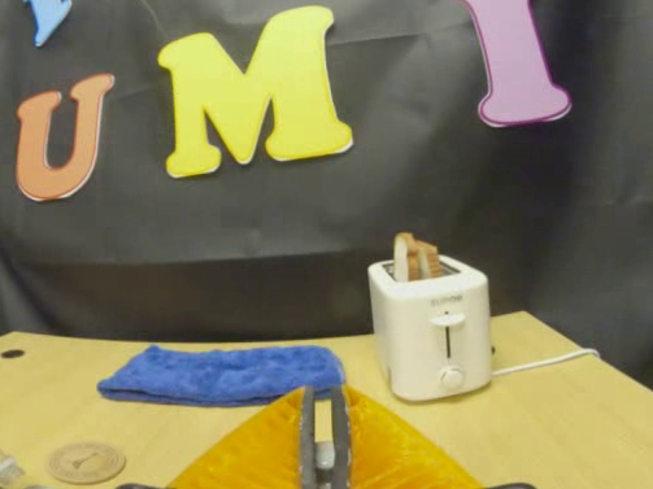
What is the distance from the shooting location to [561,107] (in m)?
0.531

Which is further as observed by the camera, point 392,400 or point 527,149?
point 527,149

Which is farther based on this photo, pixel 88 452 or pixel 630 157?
pixel 630 157

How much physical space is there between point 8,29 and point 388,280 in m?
1.376

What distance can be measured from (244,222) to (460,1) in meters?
0.569

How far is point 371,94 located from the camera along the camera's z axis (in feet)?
2.068

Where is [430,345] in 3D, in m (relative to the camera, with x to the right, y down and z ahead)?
(0.108, 0.122, 0.419)

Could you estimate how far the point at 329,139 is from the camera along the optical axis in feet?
2.146

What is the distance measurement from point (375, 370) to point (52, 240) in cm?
73.1

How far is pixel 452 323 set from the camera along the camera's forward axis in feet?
1.313

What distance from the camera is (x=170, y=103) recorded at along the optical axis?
726mm

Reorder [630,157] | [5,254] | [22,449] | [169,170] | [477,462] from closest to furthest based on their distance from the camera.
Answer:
[477,462] < [22,449] < [630,157] < [169,170] < [5,254]

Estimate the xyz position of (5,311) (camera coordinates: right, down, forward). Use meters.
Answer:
(-0.851, 0.231, 0.861)

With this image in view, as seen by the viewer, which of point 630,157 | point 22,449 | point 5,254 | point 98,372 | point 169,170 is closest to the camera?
point 22,449

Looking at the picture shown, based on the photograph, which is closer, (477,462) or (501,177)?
(477,462)

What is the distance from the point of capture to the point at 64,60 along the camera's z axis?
2.595 ft

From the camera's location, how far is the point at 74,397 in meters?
0.503

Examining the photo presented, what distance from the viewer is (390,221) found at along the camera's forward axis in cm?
64.0

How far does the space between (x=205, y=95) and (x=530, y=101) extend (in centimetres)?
56.5

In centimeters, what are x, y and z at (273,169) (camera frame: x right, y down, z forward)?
(-8.9, -14.1, 68.0)

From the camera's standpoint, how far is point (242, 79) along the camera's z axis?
0.688 m

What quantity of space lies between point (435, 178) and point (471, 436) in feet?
1.385

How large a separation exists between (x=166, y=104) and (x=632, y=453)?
0.908 meters
